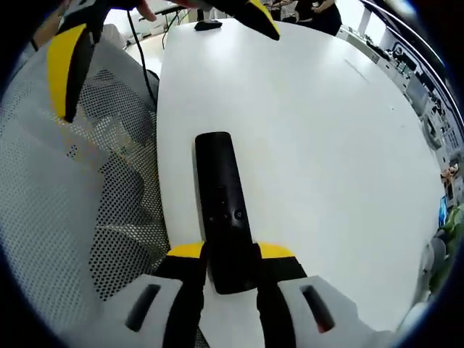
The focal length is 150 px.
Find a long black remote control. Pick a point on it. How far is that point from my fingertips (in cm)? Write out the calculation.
Where the fingertips would meet: pixel (243, 237), depth ≈ 12.8 cm
Long black remote control: pixel (229, 242), depth ≈ 11.4 cm
Forward = object depth - fingertip depth = 11.4 - 12.8 = -1.4 cm
Right of the fingertips ≈ -1.2 cm
Down from the fingertips ≈ -0.1 cm
Distance = sqrt(forward^2 + right^2 + down^2) = sqrt((-1.4)^2 + (-1.2)^2 + (-0.1)^2) = 1.8 cm
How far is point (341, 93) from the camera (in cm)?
21.2
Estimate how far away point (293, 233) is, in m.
0.129
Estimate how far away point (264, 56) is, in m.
0.248
